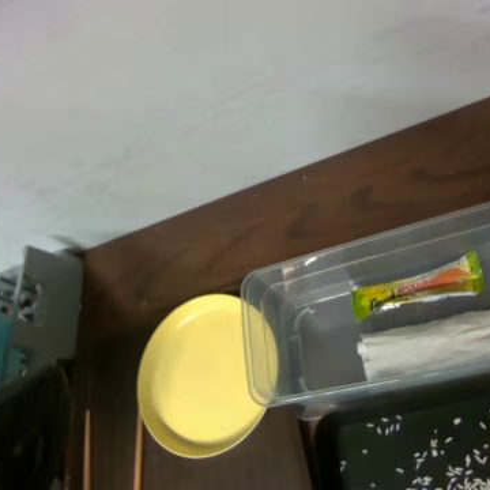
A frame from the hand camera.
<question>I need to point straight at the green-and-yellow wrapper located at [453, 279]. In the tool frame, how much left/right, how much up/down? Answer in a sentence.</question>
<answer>Aligning the claw with the green-and-yellow wrapper located at [453, 279] in gripper coordinates takes 17.1 cm right and 14.7 cm down.</answer>
